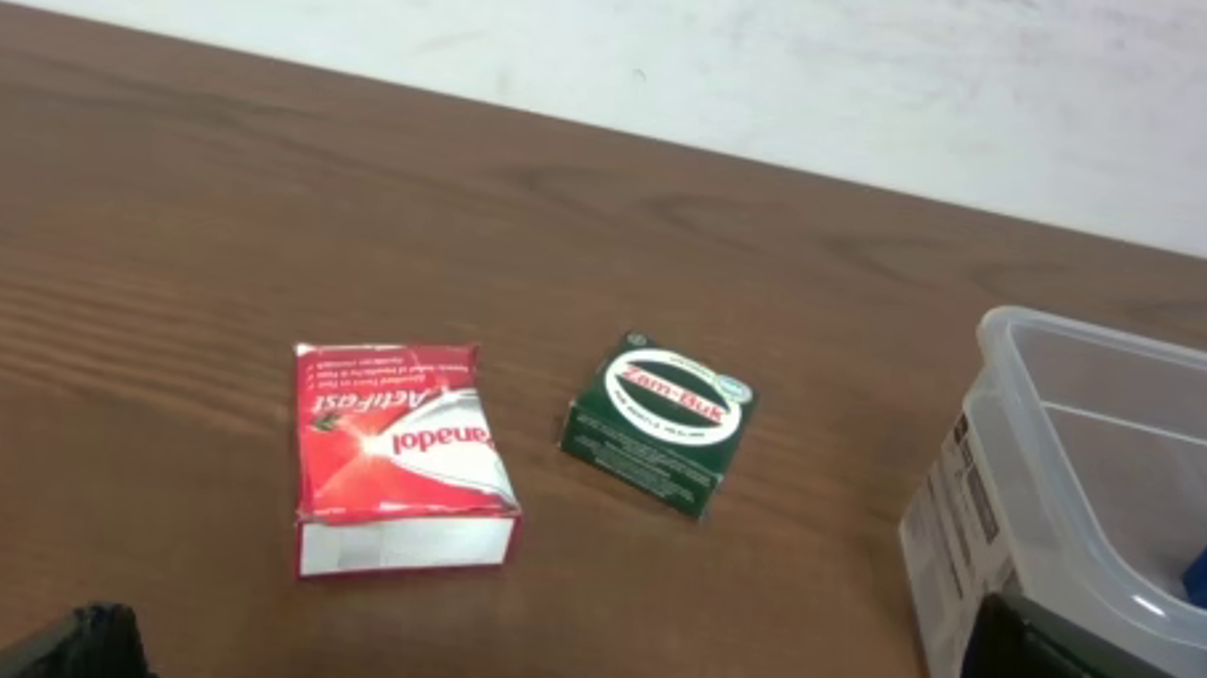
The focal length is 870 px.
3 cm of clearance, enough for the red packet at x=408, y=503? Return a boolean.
false
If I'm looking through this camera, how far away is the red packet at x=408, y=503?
26.7 cm or so.
